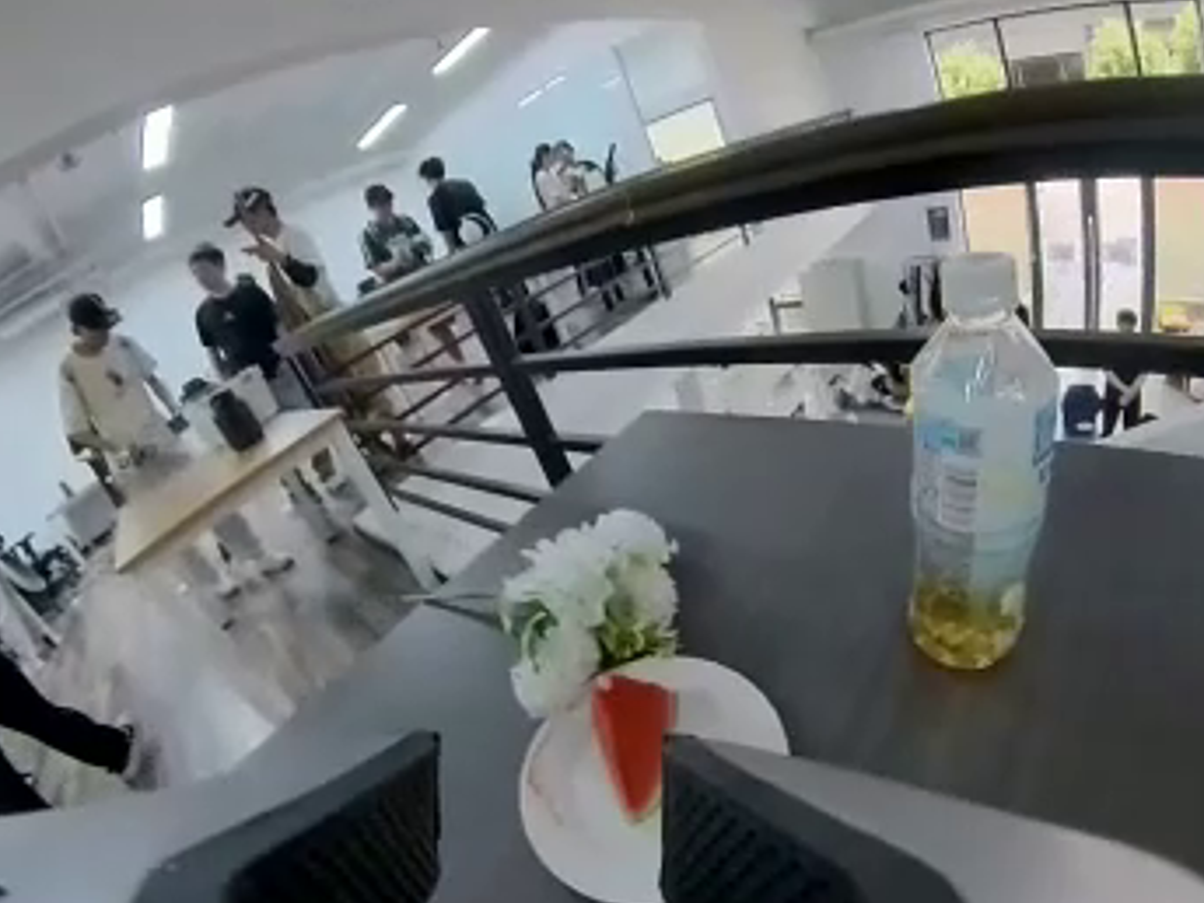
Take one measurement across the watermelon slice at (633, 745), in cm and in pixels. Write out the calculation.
True span ≈ 7.3 cm
Edges: (633, 680), (633, 817)
Span in the image = 817 - 680 = 137 px
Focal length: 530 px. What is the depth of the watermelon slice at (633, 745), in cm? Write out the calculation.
Depth = focal length * true span / span in the image = 530 * 7.3 / 137 = 28.2 cm
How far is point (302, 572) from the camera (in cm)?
264.5
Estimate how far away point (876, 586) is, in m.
0.311
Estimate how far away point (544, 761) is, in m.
0.296
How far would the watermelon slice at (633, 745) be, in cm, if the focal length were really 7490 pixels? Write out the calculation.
Depth = focal length * true span / span in the image = 7490 * 7.3 / 137 = 399.1 cm
